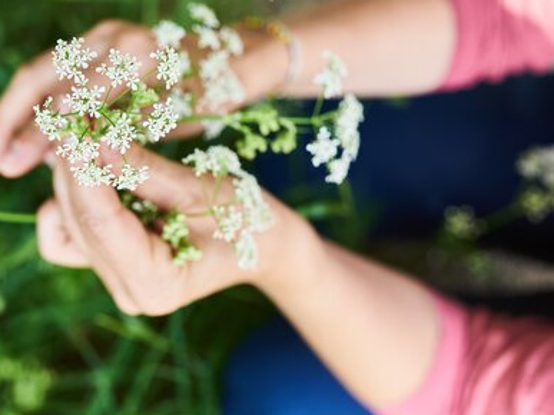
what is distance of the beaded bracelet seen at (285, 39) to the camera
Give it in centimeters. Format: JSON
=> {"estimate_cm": 84.9}
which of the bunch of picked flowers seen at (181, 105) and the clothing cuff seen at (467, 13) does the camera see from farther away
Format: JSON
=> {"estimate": "clothing cuff"}
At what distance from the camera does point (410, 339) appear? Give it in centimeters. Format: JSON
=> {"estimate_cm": 87.8}
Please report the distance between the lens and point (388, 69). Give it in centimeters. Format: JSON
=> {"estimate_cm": 92.8}
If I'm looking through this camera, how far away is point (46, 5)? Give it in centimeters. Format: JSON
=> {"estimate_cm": 119.2}
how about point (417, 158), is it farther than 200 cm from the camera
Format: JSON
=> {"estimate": false}
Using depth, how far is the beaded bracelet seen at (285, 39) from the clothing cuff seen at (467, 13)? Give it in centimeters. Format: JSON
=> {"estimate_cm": 15.8}
